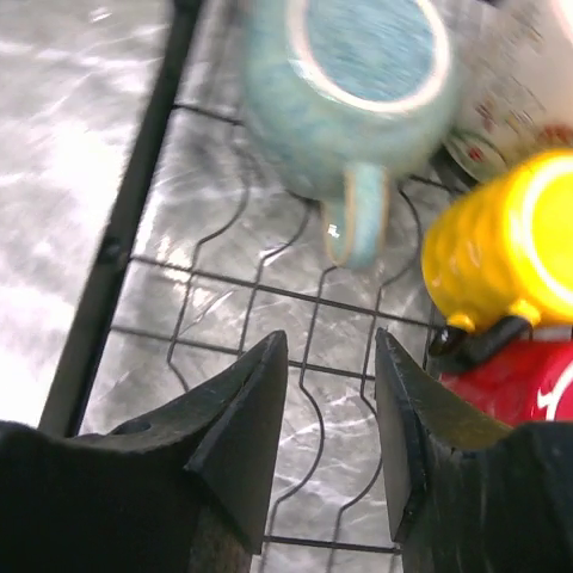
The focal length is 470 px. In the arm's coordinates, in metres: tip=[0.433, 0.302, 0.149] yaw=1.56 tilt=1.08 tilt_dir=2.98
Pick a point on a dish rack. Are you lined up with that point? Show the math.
Dish rack: pixel (330, 307)
Where the gripper would land if it went straight down: (275, 355)
Offset right in the picture ≈ 0.033 m
Offset up in the picture ≈ 0.030 m
Picture right, in the arm's axes = (cos(yaw), sin(yaw)) = (cos(1.56), sin(1.56)) = (0.011, 1.000)
Picture up, in the arm's axes = (-sin(yaw), cos(yaw)) = (-1.000, 0.011)
Move = offset right * picture right + offset up * picture up = 0.033 * (0.011, 1.000) + 0.030 * (-1.000, 0.011) = (-0.030, 0.033) m
Goal = tip + move = (0.433, 0.302) + (-0.030, 0.033) = (0.403, 0.335) m
Length of the move = sqrt((-0.030)^2 + 0.033^2) = 0.045 m
Lined up (within 0.02 m)? 0.045 >= 0.02, so no
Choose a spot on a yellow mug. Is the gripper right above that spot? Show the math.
Yellow mug: pixel (544, 245)
Where the gripper would land if it went straight down: (275, 355)
Offset right in the picture ≈ 0.105 m
Offset up in the picture ≈ 0.047 m
Picture right, in the arm's axes = (cos(yaw), sin(yaw)) = (cos(1.56), sin(1.56)) = (0.011, 1.000)
Picture up, in the arm's axes = (-sin(yaw), cos(yaw)) = (-1.000, 0.011)
Move = offset right * picture right + offset up * picture up = 0.105 * (0.011, 1.000) + 0.047 * (-1.000, 0.011) = (-0.046, 0.106) m
Goal = tip + move = (0.433, 0.302) + (-0.046, 0.106) = (0.387, 0.408) m
Length of the move = sqrt((-0.046)^2 + 0.106^2) = 0.116 m
Lined up (within 0.02 m)? 0.116 >= 0.02, so no
